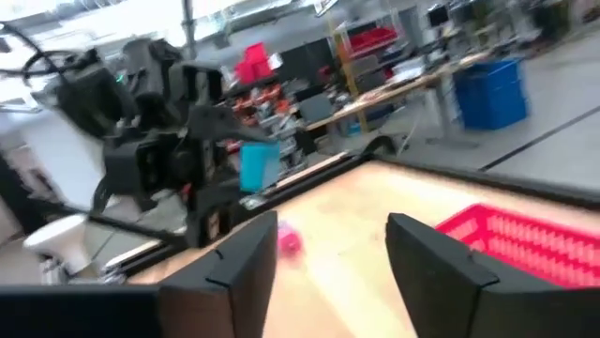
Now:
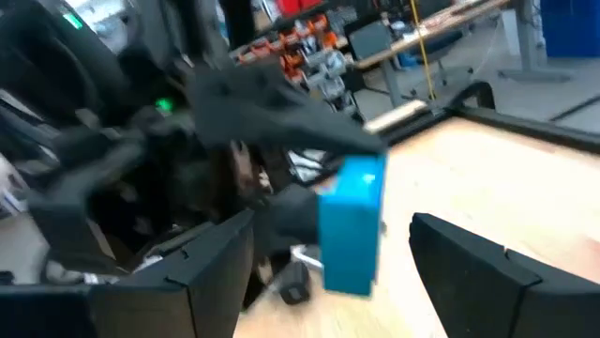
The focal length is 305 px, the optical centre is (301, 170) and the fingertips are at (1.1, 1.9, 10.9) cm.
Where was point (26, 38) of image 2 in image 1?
[101, 85]
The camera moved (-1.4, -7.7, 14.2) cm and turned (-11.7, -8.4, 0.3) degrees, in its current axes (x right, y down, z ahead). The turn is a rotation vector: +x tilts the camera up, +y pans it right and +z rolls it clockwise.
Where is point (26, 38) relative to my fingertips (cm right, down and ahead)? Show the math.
Same point in image 1: (101, 85)
Lens distortion: small
With the camera's turn undone = (101, 85) rotated by (11.7, 8.4, -0.3) degrees = (147, 24)
Disparity in x = 147 − 26 = 121 px
Pixels from centre = 147 − 301 = -154 px
Depth = (focal length × move right − pixels from centre × move ahead) / disparity = (305 × (-1.4) − (-154) × 14.2) / 121 = (-427 − (-2186.8)) / 121 = 1759.8 / 121 = 14.5 cm
Right of the camera = (x − centre x) × depth / focal length = (26 − 301) × 14.5 / 305 = -13.1 cm
Down from the camera = (y − centre y) × depth / focal length = (38 − 170) × 14.5 / 305 = -6.3 cm
Offset = (right, down, depth) − fingertips = (-13.1, -6.3, 14.5) − (1.1, 1.9, 10.9) = (-14.2, -8.2, 3.6) cm
Between the fingers? no
